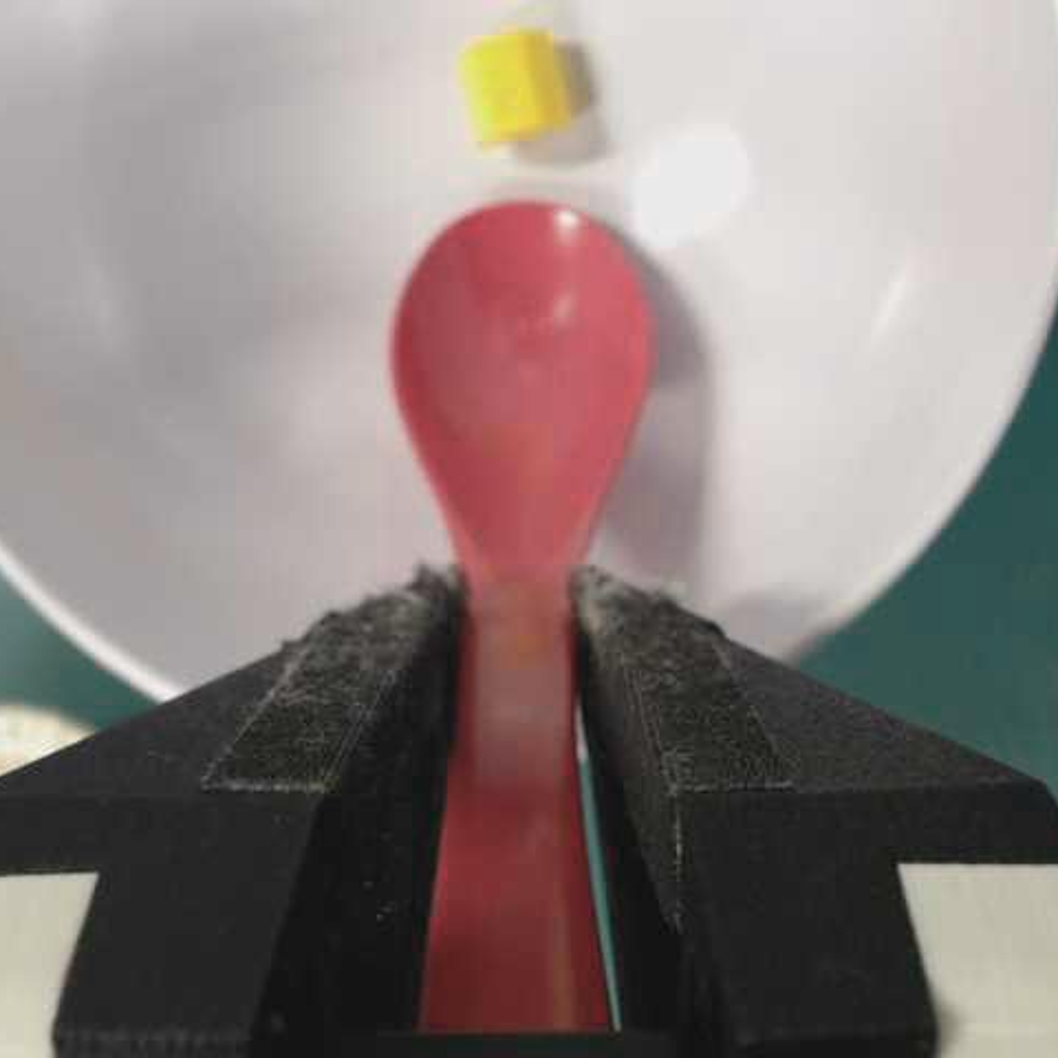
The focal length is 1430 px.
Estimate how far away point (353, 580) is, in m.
0.211
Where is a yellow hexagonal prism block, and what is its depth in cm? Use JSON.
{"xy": [514, 84], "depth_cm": 21.5}
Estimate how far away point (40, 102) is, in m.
0.203
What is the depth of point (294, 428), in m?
0.224
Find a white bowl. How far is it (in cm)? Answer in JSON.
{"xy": [181, 331], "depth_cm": 21.9}
